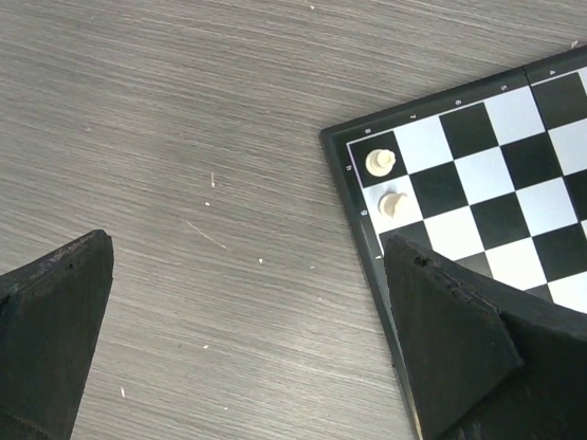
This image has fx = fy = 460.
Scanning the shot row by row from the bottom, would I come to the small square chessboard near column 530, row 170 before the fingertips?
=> no
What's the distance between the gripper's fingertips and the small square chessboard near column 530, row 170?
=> 23.9 cm
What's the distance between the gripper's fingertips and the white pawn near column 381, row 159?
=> 16.2 cm
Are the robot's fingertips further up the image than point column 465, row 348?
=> yes
